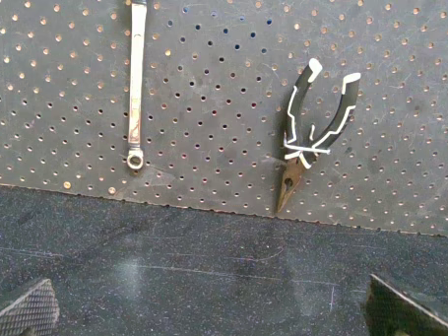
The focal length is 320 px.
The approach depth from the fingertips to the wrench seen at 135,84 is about 24.9 centimeters.
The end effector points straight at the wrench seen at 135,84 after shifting 8.3 centimeters left and 1.6 centimeters up.
